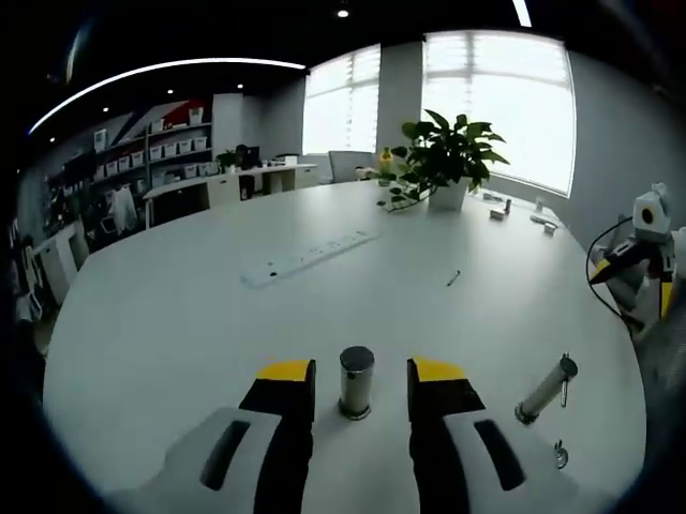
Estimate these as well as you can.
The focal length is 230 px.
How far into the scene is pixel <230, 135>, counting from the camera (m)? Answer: 3.90 meters
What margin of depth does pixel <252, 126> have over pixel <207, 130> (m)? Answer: 0.76 meters
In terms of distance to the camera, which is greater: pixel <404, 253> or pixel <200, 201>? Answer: pixel <200, 201>
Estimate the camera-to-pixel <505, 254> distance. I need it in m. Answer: 0.43 meters
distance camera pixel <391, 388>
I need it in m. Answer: 0.16 meters
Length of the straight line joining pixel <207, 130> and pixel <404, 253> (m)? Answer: 5.29 meters
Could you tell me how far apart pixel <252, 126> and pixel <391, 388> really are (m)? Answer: 5.76 meters
